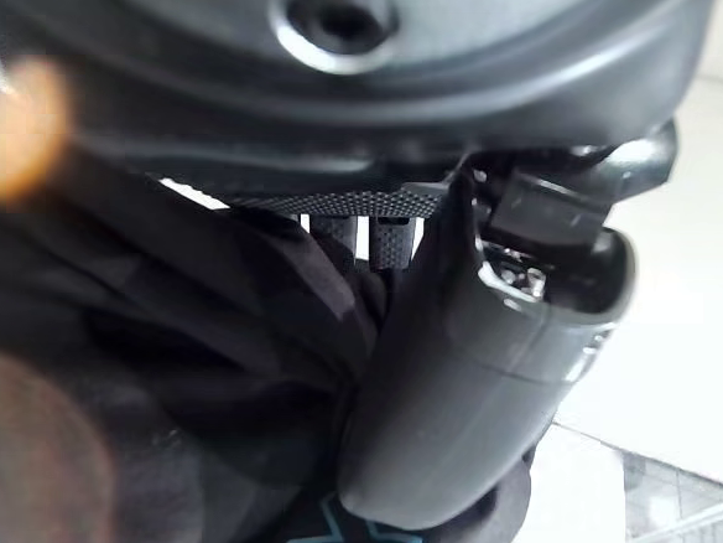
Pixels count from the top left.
Between the point at (26, 154) and the point at (307, 105), the lens is nearest to the point at (307, 105).
As the crow flies, the point at (519, 206) to the point at (42, 345) is 11 cm.
In camera coordinates, the point at (248, 161) has a depth of 6 cm.
Between the point at (45, 441) and the point at (307, 105), the distance is 9 cm.
From where the picture was taken, the point at (519, 206) is about 6 cm away.
As the crow flies, the point at (26, 154) to the point at (534, 406) is 11 cm.
